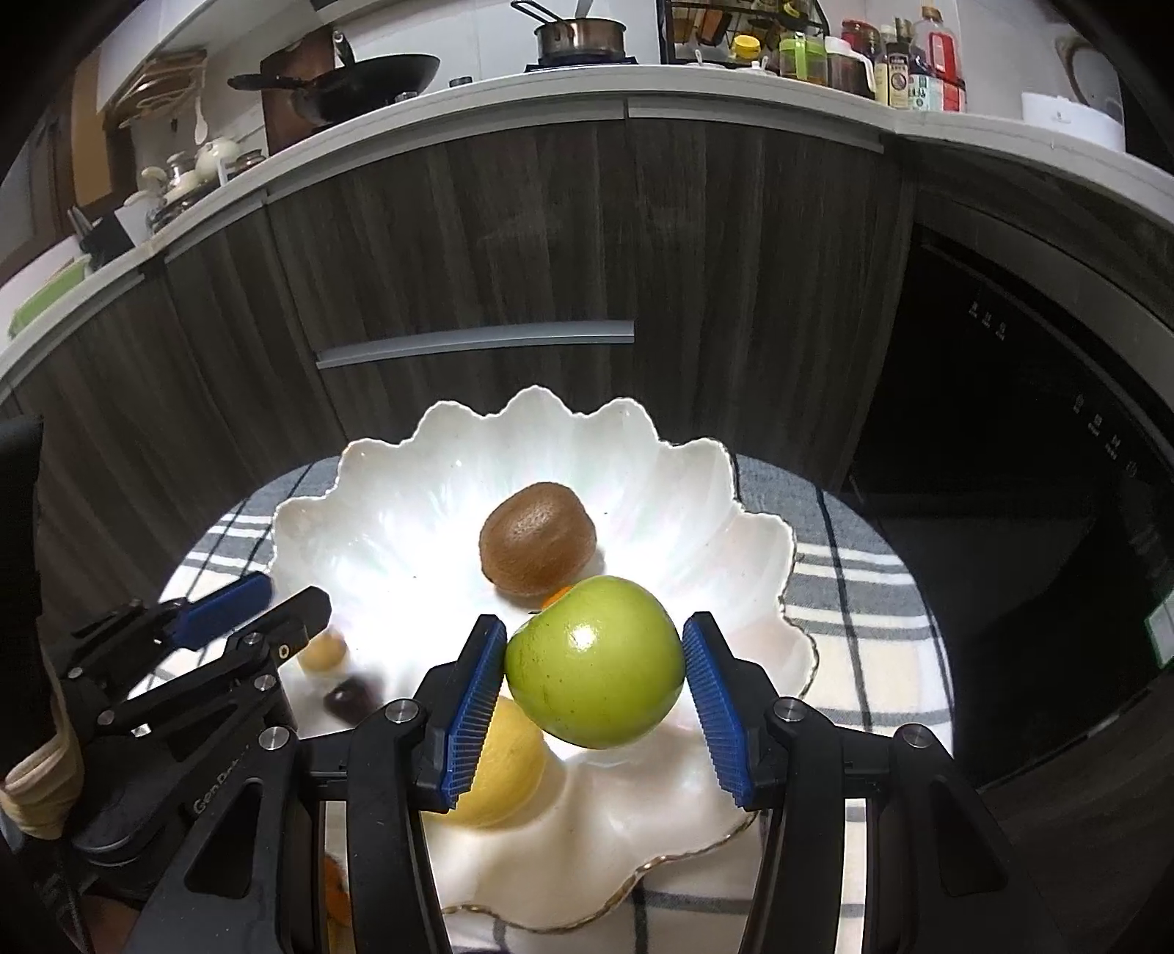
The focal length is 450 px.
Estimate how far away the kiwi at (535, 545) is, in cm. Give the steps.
Physical size ~ 6.2 cm
Opposite edges: (490, 580), (584, 508)
Size in the image = sqrt((584 - 490)**2 + (580 - 508)**2) = 118 px
Depth = focal length * physical size / size in the image = 450 * 6.2 / 118 = 23.6 cm
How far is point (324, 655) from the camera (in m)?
0.190
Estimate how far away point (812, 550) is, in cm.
26.7
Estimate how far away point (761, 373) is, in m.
0.678
